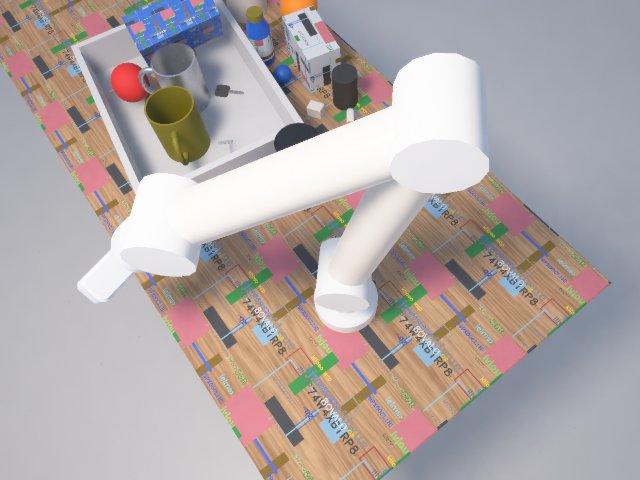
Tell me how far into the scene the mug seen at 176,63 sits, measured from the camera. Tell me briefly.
The camera sees the mug seen at 176,63 at a depth of 38.5 in.
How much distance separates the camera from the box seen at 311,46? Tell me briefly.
Measured from the camera, the box seen at 311,46 is 37.5 in away.
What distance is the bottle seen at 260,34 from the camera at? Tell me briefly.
In camera coordinates, the bottle seen at 260,34 has a depth of 38.4 in.
